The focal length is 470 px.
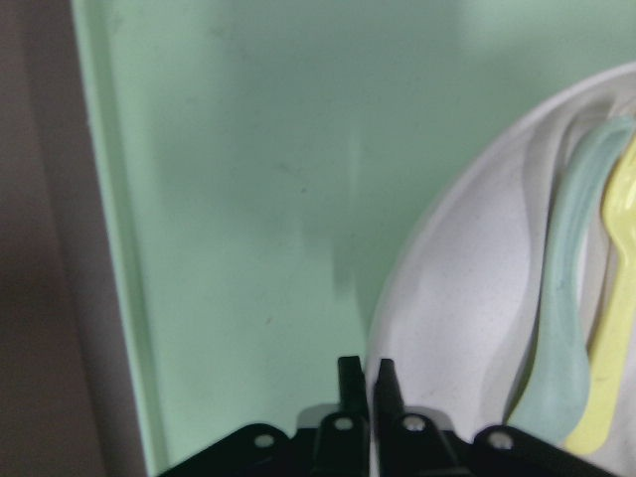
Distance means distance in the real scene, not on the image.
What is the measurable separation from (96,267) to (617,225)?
19.8cm

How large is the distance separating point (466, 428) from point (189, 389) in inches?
4.53

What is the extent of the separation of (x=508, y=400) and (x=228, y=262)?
5.14 inches

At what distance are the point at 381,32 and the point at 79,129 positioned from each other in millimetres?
108

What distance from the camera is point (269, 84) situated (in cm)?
16.2

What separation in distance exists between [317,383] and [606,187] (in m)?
0.144

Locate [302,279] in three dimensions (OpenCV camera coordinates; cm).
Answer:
(-1.0, 1.7, 19.1)

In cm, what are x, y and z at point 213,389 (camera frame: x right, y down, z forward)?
(-4.7, 6.3, 19.4)

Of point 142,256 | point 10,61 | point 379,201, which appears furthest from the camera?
point 379,201

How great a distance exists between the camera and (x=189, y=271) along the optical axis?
174 millimetres

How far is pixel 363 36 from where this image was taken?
0.547ft

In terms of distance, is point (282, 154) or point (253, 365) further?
point (253, 365)

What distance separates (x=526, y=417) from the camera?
7.81 inches

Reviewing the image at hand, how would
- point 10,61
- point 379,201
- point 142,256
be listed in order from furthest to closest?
1. point 379,201
2. point 142,256
3. point 10,61

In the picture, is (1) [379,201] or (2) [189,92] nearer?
(2) [189,92]

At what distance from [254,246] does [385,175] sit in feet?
0.195

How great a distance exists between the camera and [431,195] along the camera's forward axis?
19.5 cm

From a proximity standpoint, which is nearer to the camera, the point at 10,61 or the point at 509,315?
the point at 10,61

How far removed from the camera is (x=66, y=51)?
14.1cm

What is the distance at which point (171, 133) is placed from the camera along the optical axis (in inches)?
6.14

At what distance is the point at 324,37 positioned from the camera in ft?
0.533

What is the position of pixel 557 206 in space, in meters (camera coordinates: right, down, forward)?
(0.088, -0.012, 0.176)

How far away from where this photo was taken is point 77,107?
145 mm
